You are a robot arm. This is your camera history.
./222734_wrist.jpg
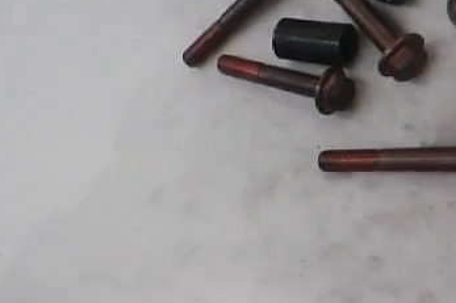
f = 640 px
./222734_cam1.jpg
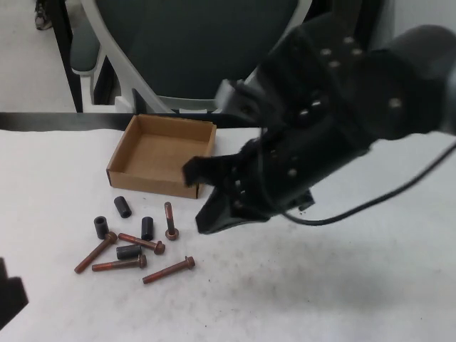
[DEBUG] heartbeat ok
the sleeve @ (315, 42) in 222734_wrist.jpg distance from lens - 27.3 cm
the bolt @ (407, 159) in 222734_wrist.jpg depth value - 25.6 cm
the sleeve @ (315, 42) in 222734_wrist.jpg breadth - 1.7 cm
